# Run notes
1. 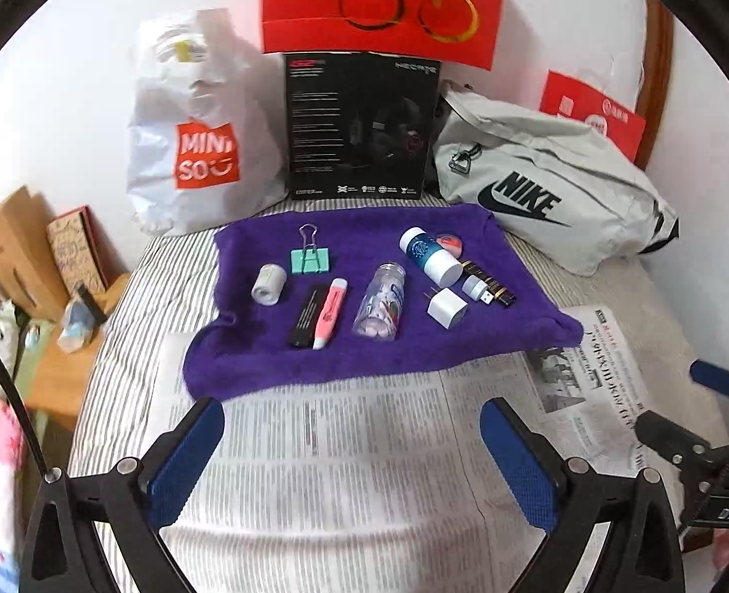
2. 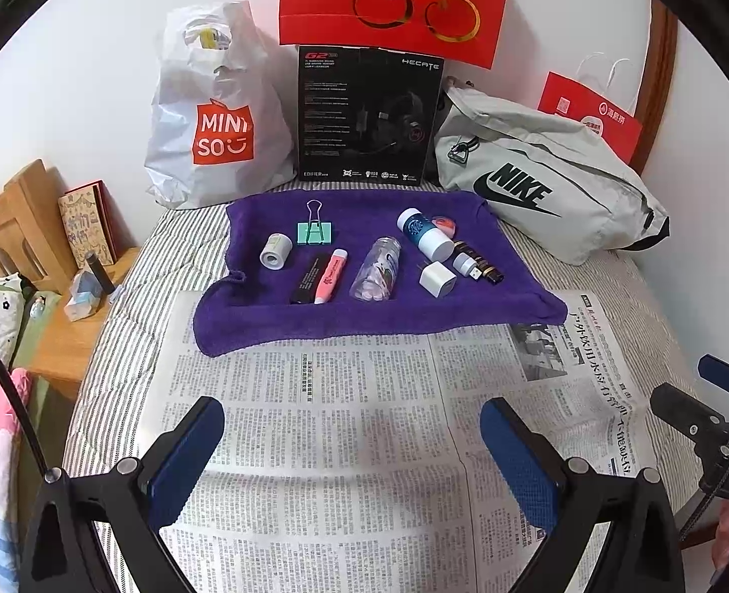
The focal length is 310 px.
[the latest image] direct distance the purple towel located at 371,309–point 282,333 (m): 0.084
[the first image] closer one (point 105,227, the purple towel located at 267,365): purple towel located at 267,365
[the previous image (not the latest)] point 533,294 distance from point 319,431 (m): 0.263
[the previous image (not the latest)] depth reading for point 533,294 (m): 0.308
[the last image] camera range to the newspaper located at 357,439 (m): 0.224
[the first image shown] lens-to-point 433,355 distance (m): 0.257
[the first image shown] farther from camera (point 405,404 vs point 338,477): point 405,404
